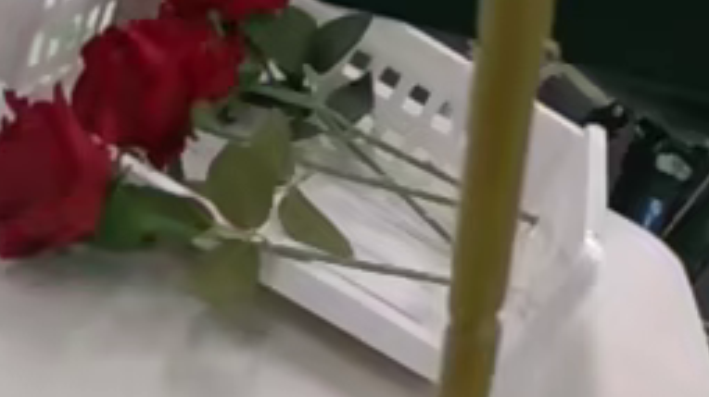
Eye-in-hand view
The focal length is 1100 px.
The red bloom at pixel x=140, y=84 and the red flower at pixel x=37, y=179 are 4 inches apart.
Edge to edge, the red bloom at pixel x=140, y=84 spans 3 inches.
The camera is separated from the red bloom at pixel x=140, y=84 by 24 inches.
The camera sees the red flower at pixel x=37, y=179 at a depth of 20 inches.
